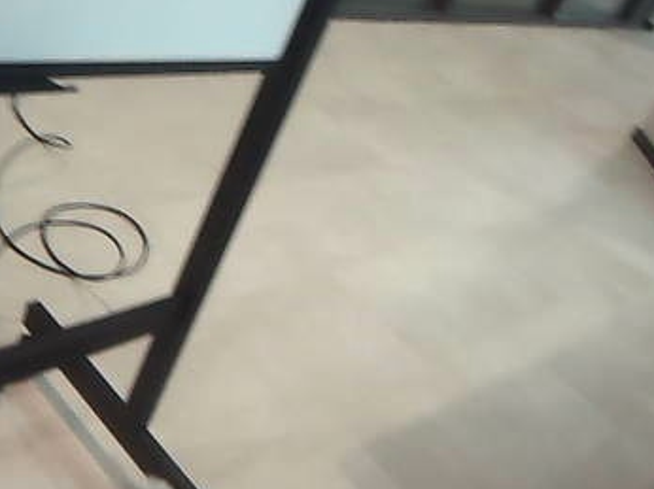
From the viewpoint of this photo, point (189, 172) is 203 centimetres away.
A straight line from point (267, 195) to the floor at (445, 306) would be 50 centimetres long.
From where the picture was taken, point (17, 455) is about 119 centimetres away.
